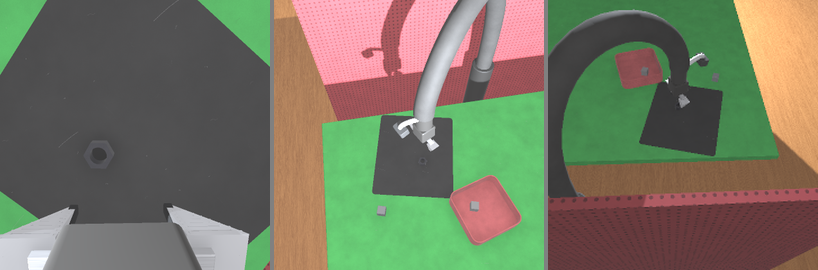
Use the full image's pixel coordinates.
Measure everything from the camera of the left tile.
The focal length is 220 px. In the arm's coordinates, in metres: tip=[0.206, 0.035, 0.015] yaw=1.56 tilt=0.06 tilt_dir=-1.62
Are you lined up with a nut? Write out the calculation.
Nut: pixel (96, 162)
Spot straight below the gripper: (125, 172)
Offset right in the image ≈ -0.028 m
Offset up in the image ≈ 0.015 m
Image right, in the arm's axes = (cos(yaw), sin(yaw)) = (cos(1.56), sin(1.56)) = (0.011, 1.000)
Image up, in the arm's axes = (-sin(yaw), cos(yaw)) = (-1.000, 0.011)
Move = offset right × image right + offset up × image up = -0.028 × (0.011, 1.000) + 0.015 × (-1.000, 0.011) = (-0.015, -0.028) m
Target = tip + move = (0.206, 0.035) + (-0.015, -0.028) = (0.191, 0.007) m
Distance to move = √((-0.015)² + (-0.028)²) = 0.032 m
Lined up (within 0.02 m)? 0.032 ≥ 0.02, so no
